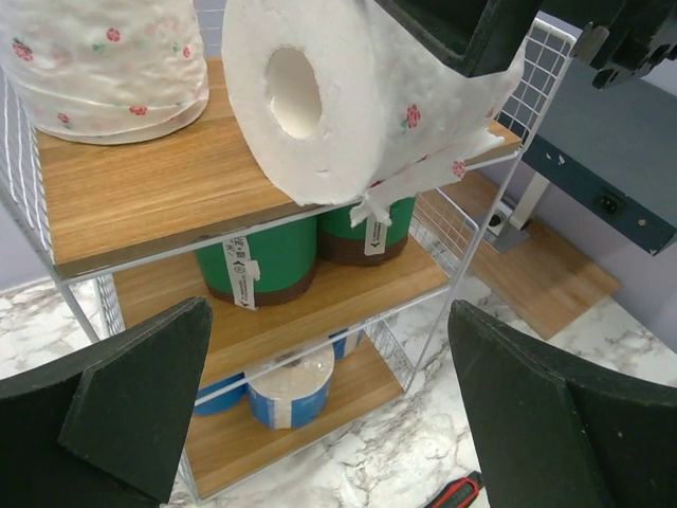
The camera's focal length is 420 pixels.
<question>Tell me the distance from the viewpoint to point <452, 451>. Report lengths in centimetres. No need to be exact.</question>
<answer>55 centimetres.</answer>
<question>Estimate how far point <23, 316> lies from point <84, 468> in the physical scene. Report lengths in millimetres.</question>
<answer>690 millimetres.</answer>
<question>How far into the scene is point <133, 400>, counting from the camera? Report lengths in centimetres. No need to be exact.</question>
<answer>10 centimetres.</answer>
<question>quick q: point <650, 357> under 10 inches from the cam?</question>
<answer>No.</answer>
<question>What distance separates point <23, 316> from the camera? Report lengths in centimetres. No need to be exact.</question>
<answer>62 centimetres.</answer>
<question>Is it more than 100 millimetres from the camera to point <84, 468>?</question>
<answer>No.</answer>
